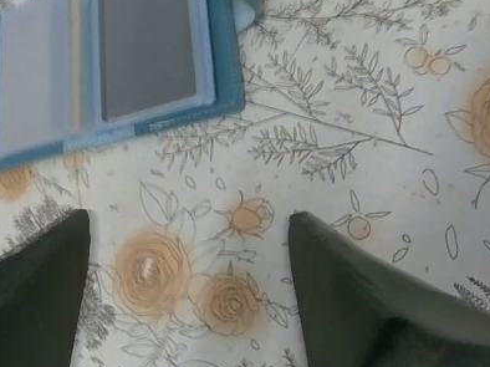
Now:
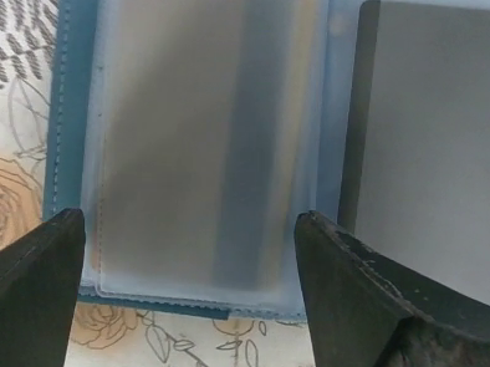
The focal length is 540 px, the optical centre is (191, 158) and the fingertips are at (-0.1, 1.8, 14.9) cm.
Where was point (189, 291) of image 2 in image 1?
[43, 144]
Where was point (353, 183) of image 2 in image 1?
[105, 63]
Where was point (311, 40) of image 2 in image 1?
[79, 12]
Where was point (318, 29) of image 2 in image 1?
[82, 5]
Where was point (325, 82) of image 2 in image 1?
[89, 25]
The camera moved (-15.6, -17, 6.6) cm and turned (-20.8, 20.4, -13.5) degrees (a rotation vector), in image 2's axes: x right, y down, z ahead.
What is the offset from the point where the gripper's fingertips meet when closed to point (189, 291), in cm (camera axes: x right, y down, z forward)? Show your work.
Match in image 1: (43, 144)
Lens distortion: small
Corrected for the turn = (43, 144) rotated by (20.8, -20.4, 13.5) degrees = (-190, -163)
Parallax in y = -163 - 291 = -454 px
Pixels from centre = -163 - 158 = -321 px
Depth = (focal length * move down - pixels from centre * move ahead) / parallax = (540 * (-17) - (-321) * 6.6) / (-454) = (-9180 - (-2118.6)) / (-454) = -7061.4 / (-454) = 15.6 cm
Right of the camera = (x - centre x) * depth / focal length = (189 - 191) * 15.6 / 540 = -0.1 cm
Down from the camera = (y - centre y) * depth / focal length = (291 - 158) * 15.6 / 540 = 3.8 cm
From the fingertips = (right, down, depth) - fingertips = (-0.1, 3.8, 15.6) - (-0.1, 1.8, 14.9) = (0.0, 2.0, 0.7) cm
Between the fingers? no
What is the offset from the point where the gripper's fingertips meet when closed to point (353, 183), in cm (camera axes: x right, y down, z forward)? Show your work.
Match in image 1: (105, 63)
Lens distortion: small
Corrected for the turn = (105, 63) rotated by (20.8, -20.4, 13.5) degrees = (-87, -247)
Parallax in x = -87 - 353 = -440 px
Pixels from centre = -87 - 191 = -278 px
Depth = (focal length * move right - pixels from centre * move ahead) / parallax = (540 * (-15.6) - (-278) * 6.6) / (-440) = (-8424 - (-1834.8)) / (-440) = -6589.2 / (-440) = 15.0 cm
Right of the camera = (x - centre x) * depth / focal length = (353 - 191) * 15.0 / 540 = 4.5 cm
Down from the camera = (y - centre y) * depth / focal length = (183 - 158) * 15.0 / 540 = 0.7 cm
From the fingertips = (right, down, depth) - fingertips = (4.5, 0.7, 15.0) - (-0.1, 1.8, 14.9) = (4.6, -1.1, 0.1) cm
Between the fingers? maybe
